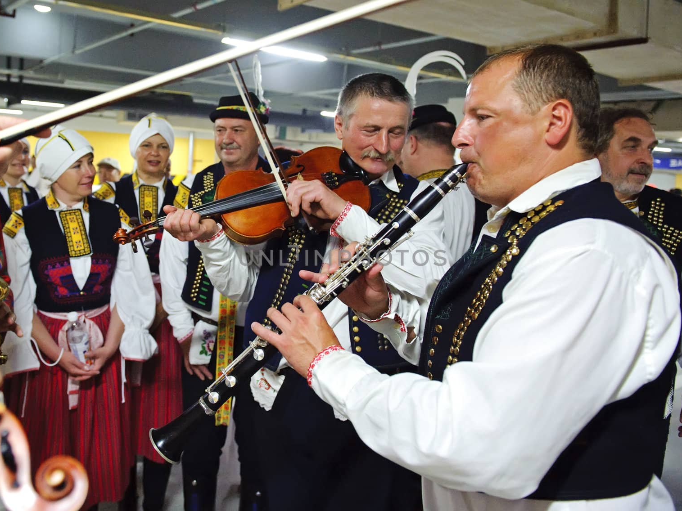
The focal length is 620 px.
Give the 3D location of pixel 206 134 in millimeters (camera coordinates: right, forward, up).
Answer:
(-4135, 19049, 3739)

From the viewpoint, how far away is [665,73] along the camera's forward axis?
19.0 ft

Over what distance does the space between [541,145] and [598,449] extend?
0.58 m

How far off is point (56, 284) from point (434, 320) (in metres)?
1.93

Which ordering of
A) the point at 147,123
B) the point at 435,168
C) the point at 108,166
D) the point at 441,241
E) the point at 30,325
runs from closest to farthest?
the point at 441,241 → the point at 30,325 → the point at 435,168 → the point at 147,123 → the point at 108,166

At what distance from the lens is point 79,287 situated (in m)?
2.73

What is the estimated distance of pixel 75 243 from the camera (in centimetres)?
274

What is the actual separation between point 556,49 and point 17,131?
1.01 meters

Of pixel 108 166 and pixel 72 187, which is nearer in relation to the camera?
pixel 72 187

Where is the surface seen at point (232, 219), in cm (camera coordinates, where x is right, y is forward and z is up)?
(-36, 205, 12)

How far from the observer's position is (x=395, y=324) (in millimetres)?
1640

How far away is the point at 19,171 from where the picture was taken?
540 cm

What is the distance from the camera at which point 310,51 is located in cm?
759

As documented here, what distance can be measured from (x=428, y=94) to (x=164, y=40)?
5166 millimetres

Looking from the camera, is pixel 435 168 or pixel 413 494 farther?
pixel 435 168

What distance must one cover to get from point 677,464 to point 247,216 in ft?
11.3

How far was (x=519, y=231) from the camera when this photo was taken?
1204mm

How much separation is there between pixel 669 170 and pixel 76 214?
22.2 m

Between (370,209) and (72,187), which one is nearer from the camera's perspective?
(370,209)

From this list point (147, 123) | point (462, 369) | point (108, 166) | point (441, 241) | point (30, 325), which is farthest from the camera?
point (108, 166)

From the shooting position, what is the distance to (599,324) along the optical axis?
0.97m

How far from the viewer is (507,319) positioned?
1.00 m

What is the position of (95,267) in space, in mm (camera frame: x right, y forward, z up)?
(-1098, 2760, -55)
